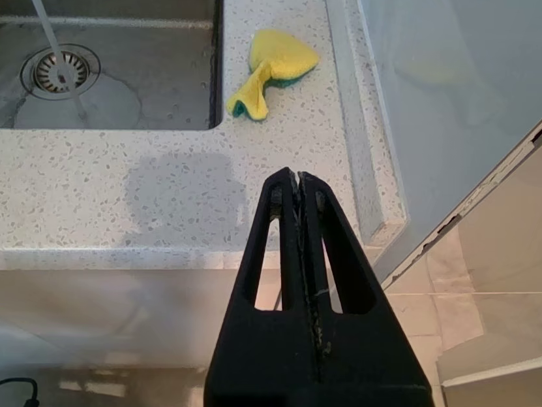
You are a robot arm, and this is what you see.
Q1. What distance is the sponge seen at (271,71) from the camera at?
A1. 34.7 cm.

Q2. So how far is the spot at pixel (81,295) from the spot at pixel (439,41)?
A2. 32.5 cm.

Q3. Looking at this photo, what's the depth of the spot at pixel (331,74)?
A3. 37.6 cm.

